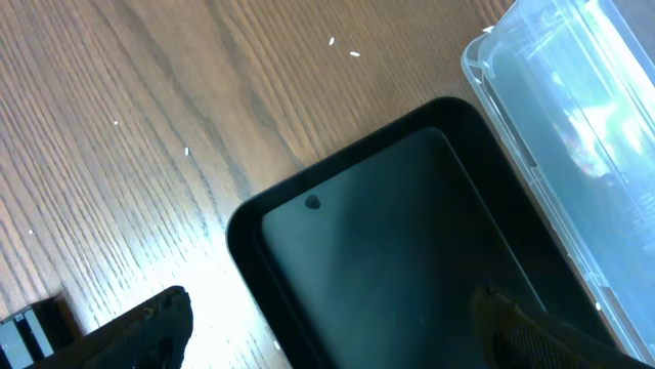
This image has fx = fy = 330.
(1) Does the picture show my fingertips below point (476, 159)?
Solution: yes
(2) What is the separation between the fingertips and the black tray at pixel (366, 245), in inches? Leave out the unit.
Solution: 6.2
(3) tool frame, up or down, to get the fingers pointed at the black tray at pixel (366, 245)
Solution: down
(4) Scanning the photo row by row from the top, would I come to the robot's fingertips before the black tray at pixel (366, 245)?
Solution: no
